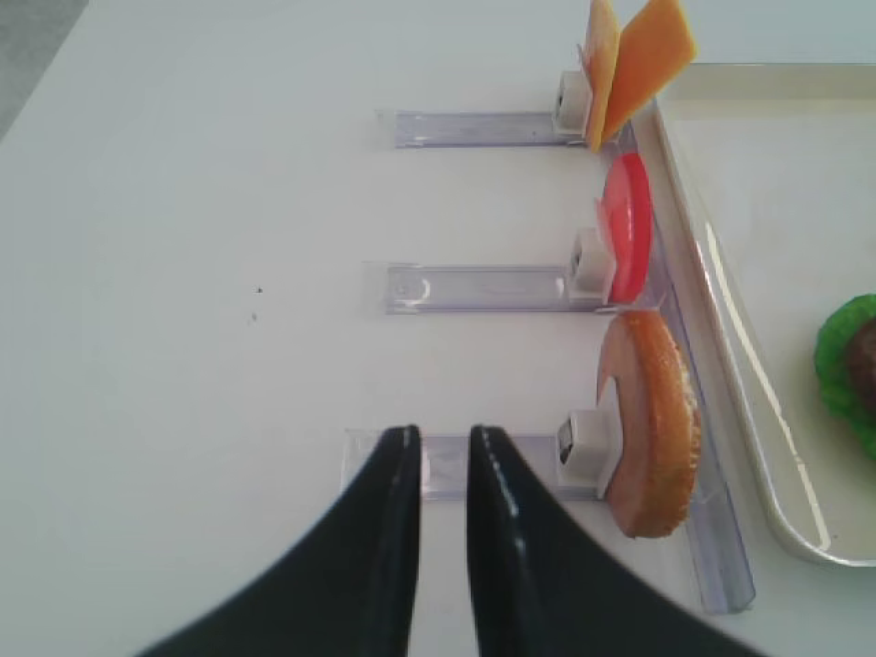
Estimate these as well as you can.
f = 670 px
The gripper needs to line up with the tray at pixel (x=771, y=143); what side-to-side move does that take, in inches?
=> About 8.4 inches to the right, I think.
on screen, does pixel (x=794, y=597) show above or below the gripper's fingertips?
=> Pixel (x=794, y=597) appears below the gripper's fingertips in the camera image.
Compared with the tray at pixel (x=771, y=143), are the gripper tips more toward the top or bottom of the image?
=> The gripper tips are nearer the bottom of the image than the tray at pixel (x=771, y=143).
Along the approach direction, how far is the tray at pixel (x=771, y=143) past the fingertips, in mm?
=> 331 millimeters forward.
